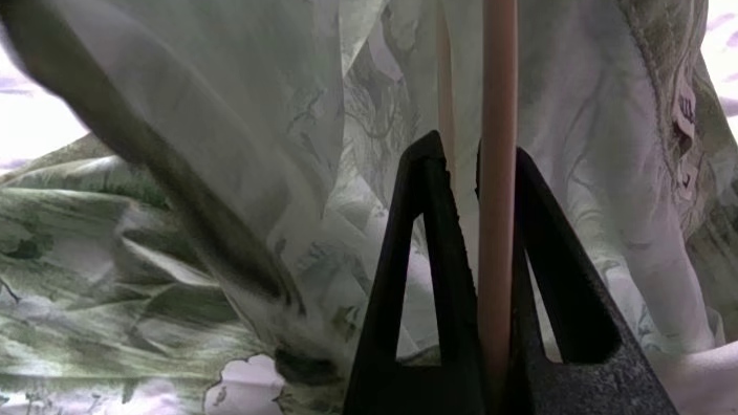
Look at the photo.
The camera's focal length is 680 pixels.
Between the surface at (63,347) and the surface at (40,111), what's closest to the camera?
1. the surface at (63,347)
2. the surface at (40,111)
1. the surface at (63,347)
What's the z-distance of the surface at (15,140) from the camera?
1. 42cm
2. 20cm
1. 42cm
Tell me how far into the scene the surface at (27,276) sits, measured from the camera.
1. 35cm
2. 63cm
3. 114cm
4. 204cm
1. 35cm
